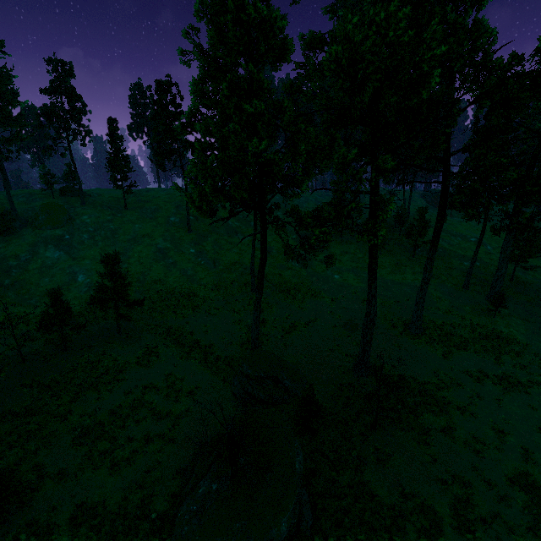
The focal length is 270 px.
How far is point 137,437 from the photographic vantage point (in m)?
18.0

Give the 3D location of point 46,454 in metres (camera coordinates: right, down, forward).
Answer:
(-13.75, 11.27, 16.58)

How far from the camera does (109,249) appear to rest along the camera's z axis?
43188 mm

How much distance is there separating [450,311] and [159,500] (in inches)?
1343

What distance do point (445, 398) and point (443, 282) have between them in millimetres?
24595

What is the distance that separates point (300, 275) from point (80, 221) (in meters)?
38.8

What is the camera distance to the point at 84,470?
15969mm

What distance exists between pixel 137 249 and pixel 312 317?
3067 centimetres

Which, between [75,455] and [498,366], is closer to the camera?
[75,455]

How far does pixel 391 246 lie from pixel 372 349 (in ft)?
98.9

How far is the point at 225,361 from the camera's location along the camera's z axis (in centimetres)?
2525

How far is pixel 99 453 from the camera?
16.8 metres

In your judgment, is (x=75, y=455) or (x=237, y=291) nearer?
(x=75, y=455)

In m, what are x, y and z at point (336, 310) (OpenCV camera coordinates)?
(8.14, 4.99, 33.62)

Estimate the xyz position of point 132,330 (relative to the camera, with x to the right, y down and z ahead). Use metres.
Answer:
(-15.14, 6.53, 29.62)

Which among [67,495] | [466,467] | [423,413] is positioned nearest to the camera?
[67,495]

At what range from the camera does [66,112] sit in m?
47.6

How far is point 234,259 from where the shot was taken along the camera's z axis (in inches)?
1785

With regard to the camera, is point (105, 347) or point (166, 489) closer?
point (166, 489)

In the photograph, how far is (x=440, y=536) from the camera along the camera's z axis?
12.8 metres

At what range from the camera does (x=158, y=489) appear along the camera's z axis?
15.2 meters

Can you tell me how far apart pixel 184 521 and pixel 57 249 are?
136 feet

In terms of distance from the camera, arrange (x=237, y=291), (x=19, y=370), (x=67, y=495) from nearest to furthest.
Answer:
(x=67, y=495) → (x=19, y=370) → (x=237, y=291)
